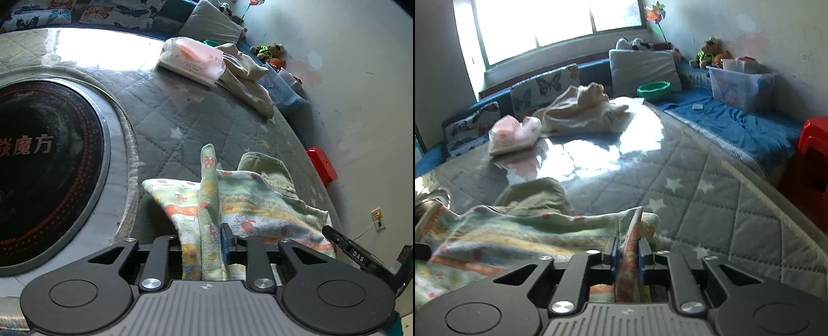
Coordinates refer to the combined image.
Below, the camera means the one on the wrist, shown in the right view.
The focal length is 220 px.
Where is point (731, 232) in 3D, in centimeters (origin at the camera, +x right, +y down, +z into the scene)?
(10.0, 5.6, 17.7)

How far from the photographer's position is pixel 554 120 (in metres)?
0.456

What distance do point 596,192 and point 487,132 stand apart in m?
1.777

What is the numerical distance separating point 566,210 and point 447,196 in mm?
316

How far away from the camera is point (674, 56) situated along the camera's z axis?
1926 millimetres

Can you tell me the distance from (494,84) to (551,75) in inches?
34.44

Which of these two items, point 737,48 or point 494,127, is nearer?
point 494,127

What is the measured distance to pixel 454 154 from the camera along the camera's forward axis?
4.725 ft

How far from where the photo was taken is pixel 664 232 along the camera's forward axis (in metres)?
0.194

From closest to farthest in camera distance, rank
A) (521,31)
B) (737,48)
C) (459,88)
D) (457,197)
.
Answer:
(457,197) < (737,48) < (459,88) < (521,31)

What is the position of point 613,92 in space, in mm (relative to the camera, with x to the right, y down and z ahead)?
(-71, -655, 1841)

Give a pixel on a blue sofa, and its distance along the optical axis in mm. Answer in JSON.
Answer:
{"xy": [731, 122], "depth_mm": 1058}

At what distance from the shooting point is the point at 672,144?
0.334 metres

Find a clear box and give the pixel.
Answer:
(740, 87)

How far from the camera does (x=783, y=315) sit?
0.125 feet

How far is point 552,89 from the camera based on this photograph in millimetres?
1695

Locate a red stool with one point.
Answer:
(820, 168)

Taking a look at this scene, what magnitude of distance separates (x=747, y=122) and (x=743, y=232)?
1091 mm

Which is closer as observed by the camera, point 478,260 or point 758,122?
point 478,260

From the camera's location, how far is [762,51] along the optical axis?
1.103m
